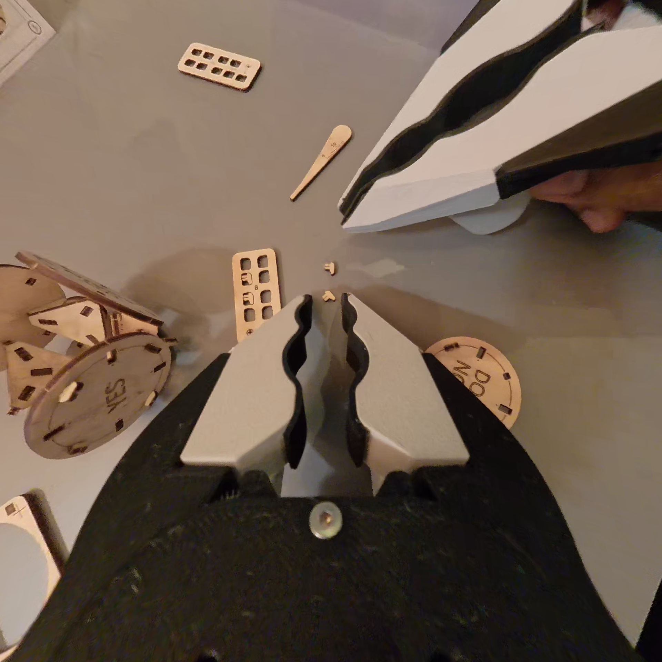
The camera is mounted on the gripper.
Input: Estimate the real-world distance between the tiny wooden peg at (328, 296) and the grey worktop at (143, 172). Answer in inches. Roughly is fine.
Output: 6
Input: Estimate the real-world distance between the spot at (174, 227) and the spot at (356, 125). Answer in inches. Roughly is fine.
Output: 5
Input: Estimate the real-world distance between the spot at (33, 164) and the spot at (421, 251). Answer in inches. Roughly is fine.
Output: 10
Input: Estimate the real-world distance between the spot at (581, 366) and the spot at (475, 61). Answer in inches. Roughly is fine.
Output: 6
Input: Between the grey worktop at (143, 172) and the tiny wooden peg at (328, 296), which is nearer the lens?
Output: tiny wooden peg
